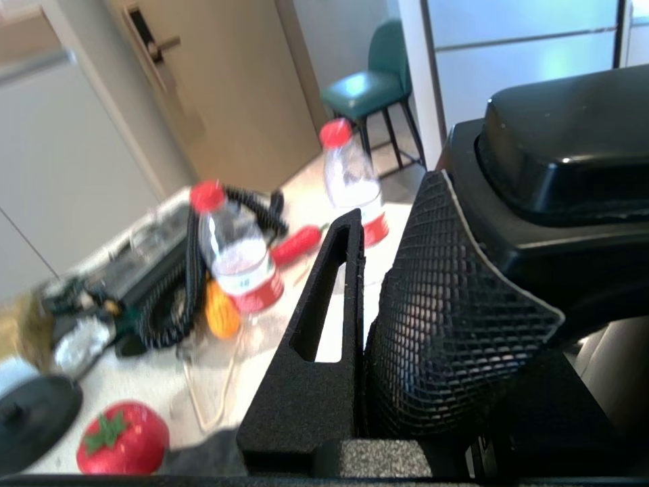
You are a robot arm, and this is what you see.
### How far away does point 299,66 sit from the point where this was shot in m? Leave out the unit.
2.8

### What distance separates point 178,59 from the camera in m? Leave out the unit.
2.1

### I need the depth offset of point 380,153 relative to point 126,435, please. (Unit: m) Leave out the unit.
2.2

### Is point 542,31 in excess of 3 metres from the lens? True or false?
false

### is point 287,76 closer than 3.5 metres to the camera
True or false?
true

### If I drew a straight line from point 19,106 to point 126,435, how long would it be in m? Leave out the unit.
1.5

